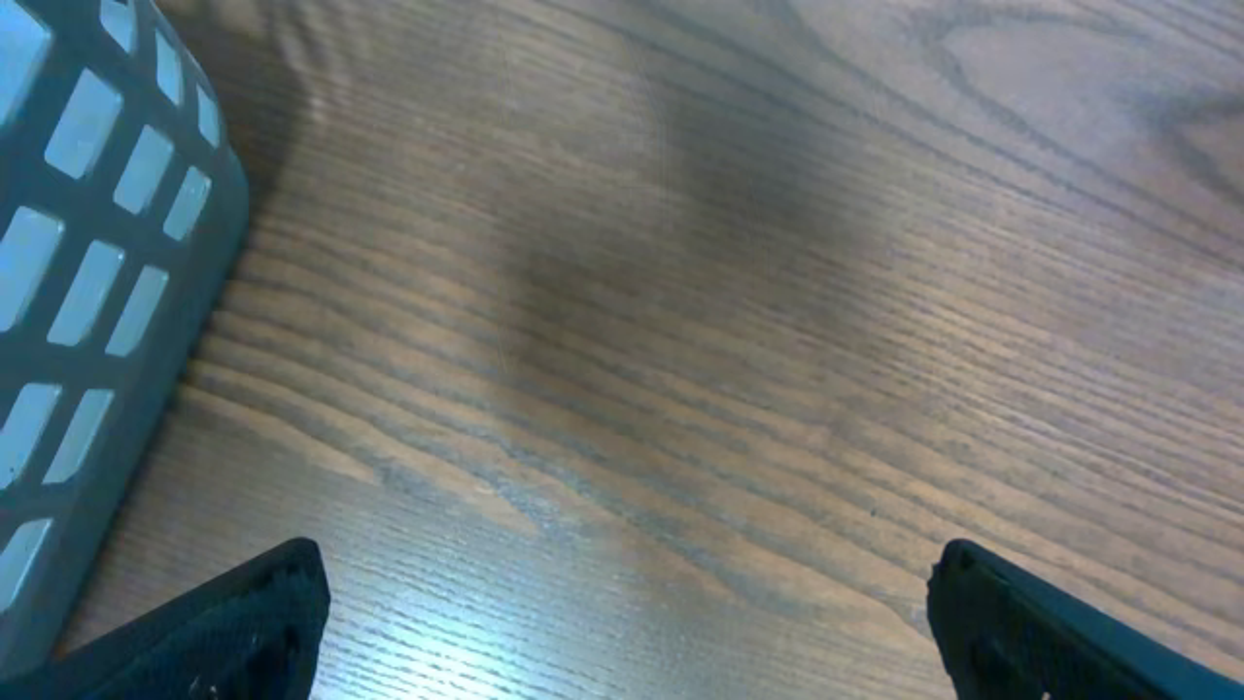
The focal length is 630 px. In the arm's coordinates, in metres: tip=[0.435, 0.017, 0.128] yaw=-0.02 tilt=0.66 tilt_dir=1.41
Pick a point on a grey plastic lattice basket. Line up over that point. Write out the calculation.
Grey plastic lattice basket: at (123, 181)
Going straight down, the gripper lands at: (582, 518)
Offset right in the image ≈ -0.119 m
Offset up in the image ≈ 0.086 m
Image right, in the arm's axes = (cos(yaw), sin(yaw)) = (cos(-0.02), sin(-0.02)) = (1.000, -0.020)
Image up, in the arm's axes = (-sin(yaw), cos(yaw)) = (0.020, 1.000)
Move = offset right · image right + offset up · image up = -0.119 · (1.000, -0.020) + 0.086 · (0.020, 1.000) = (-0.117, 0.088) m
New position = tip + move = (0.435, 0.017) + (-0.117, 0.088) = (0.318, 0.105) m
Distance to move = √((-0.117)² + 0.088²) = 0.146 m
Lined up before the move (within 0.02 m)? 0.146 ≥ 0.02, so no
